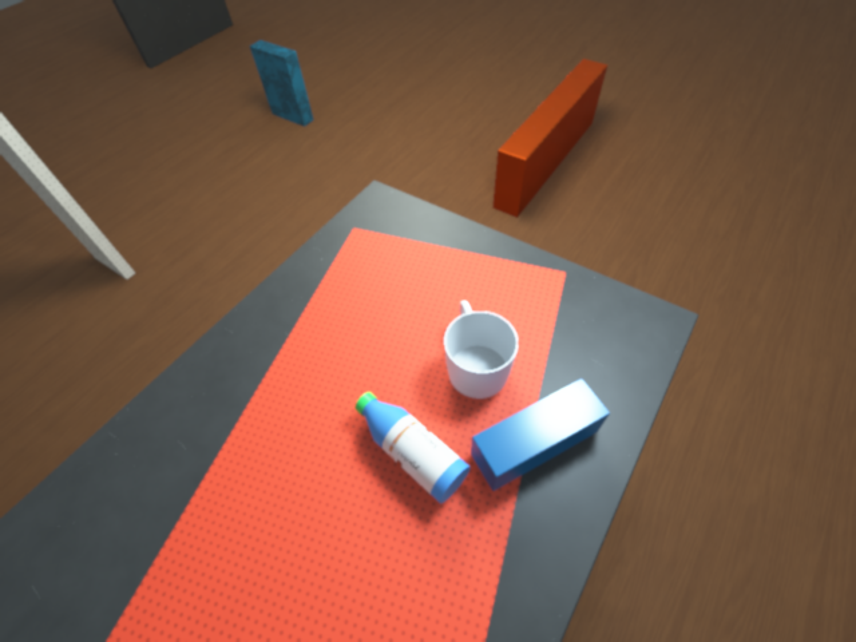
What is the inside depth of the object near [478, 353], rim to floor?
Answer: 79 millimetres
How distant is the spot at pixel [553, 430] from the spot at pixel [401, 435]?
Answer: 180 millimetres
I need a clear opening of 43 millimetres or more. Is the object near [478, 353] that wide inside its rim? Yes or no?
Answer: yes
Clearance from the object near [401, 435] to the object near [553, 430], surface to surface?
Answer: 15 millimetres
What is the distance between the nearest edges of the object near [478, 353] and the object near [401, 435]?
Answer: 76 millimetres
